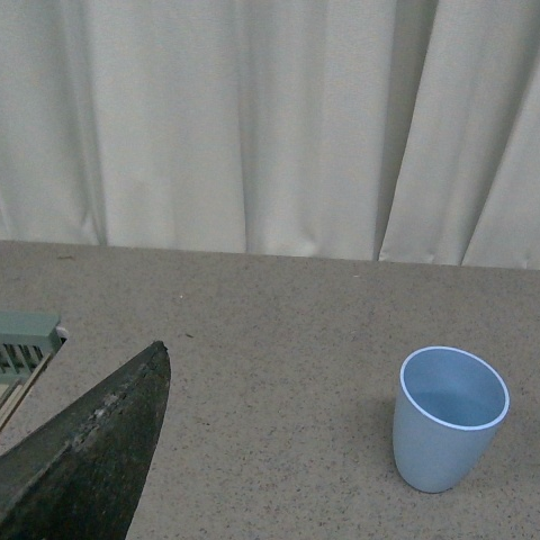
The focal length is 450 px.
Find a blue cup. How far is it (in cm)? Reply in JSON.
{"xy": [453, 399], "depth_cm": 37.8}
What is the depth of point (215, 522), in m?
0.33
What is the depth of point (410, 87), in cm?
54.3
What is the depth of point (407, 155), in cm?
56.6
